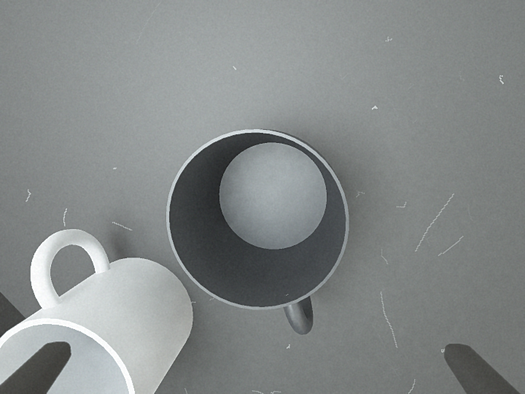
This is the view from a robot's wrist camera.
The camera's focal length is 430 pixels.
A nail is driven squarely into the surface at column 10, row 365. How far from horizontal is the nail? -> 0°
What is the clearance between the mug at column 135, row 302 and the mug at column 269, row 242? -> 5 cm
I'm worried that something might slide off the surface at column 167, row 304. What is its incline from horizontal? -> 90°
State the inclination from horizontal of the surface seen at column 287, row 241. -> 0°
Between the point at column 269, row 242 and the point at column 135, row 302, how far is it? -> 10 cm
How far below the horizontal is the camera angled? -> 77°
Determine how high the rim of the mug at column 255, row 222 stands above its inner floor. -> 8 cm
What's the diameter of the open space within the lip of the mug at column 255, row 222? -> 9 cm
